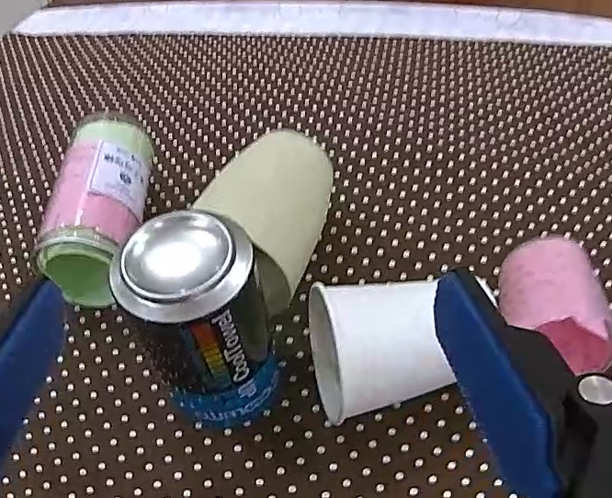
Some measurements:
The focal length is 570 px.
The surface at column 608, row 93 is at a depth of 45.0 centimetres.
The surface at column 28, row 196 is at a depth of 43.5 centimetres.
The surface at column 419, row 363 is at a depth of 26.3 centimetres.
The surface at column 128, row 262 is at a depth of 23.4 centimetres.
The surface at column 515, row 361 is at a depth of 8.9 centimetres.
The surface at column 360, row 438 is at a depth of 28.7 centimetres.
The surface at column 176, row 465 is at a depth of 28.2 centimetres.
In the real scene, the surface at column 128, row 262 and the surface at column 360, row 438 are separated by 15.0 centimetres, point to point.
